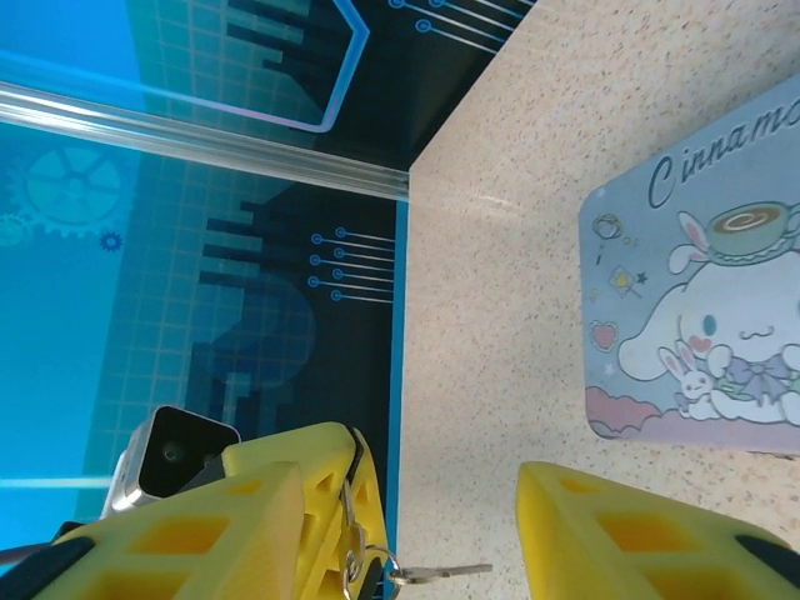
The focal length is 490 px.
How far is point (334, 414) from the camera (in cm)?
75.1
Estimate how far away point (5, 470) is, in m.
0.59
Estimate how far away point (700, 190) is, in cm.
19.8
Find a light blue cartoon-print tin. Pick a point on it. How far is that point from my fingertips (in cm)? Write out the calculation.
Where the fingertips would meet: at (409, 486), depth ~ 9.3 cm
Light blue cartoon-print tin: at (690, 253), depth ~ 20.0 cm
Forward = object depth - fingertip depth = 20.0 - 9.3 = 10.7 cm
Right of the fingertips ~ 11.8 cm
Down from the fingertips ~ -5.6 cm
Distance = sqrt(forward**2 + right**2 + down**2) = sqrt(10.7**2 + 11.8**2 + (-5.6)**2) = 16.9 cm
